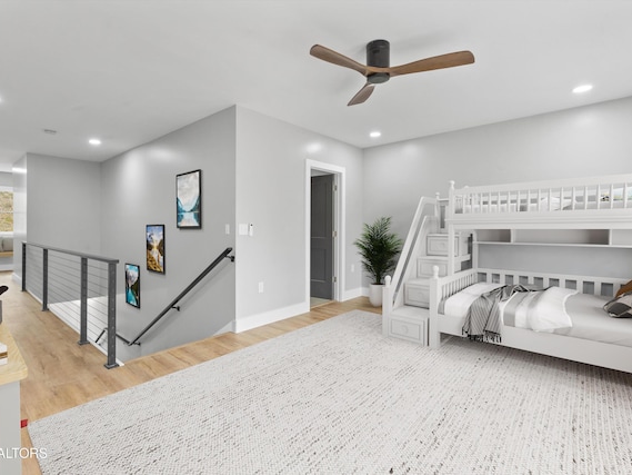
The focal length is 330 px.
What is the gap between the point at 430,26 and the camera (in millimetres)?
2313

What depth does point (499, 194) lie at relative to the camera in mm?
3524

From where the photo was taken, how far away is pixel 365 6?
6.81ft

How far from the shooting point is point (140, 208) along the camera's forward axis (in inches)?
209

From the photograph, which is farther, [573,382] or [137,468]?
[573,382]

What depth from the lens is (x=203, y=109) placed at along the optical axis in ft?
12.4

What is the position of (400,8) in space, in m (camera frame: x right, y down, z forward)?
(0.53, -1.46, 2.11)

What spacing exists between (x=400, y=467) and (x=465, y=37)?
2.83 meters

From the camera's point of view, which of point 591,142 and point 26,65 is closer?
point 26,65

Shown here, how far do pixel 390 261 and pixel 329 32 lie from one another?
139 inches

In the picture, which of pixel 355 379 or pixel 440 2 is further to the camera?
pixel 355 379

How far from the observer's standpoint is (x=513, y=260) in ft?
14.2

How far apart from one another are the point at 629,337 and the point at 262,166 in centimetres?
361

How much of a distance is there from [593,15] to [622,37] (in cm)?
50

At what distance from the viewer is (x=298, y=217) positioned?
4435 millimetres

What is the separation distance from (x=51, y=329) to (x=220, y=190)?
2.50 meters

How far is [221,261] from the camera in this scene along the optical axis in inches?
151

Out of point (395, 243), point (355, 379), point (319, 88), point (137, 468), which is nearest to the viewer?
point (137, 468)

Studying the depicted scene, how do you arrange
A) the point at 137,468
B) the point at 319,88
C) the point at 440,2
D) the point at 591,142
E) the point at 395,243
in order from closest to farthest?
the point at 137,468 → the point at 440,2 → the point at 319,88 → the point at 591,142 → the point at 395,243

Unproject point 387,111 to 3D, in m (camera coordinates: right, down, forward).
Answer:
(0.83, -1.49, 3.92)

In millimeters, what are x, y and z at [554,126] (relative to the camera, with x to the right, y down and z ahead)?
(2832, -1323, 4031)

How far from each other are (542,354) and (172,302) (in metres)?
4.18

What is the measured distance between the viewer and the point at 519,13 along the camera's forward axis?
2208 mm
